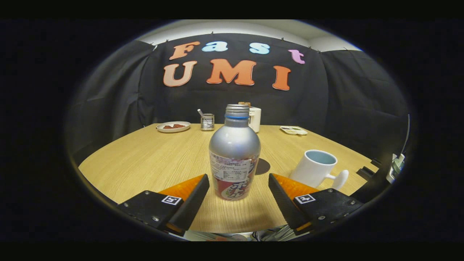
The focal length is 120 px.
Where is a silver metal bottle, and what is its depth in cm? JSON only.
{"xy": [234, 154], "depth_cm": 12.9}
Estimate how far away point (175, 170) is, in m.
0.250
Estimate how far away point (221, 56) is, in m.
0.615
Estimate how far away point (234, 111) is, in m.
0.126
